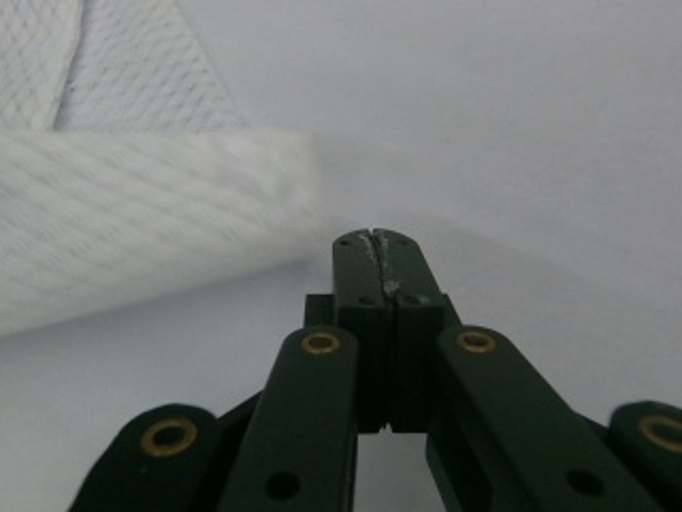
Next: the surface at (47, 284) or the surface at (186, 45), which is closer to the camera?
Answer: the surface at (47, 284)
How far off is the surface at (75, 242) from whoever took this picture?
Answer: roughly 142 millimetres
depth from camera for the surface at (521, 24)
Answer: roughly 148 millimetres
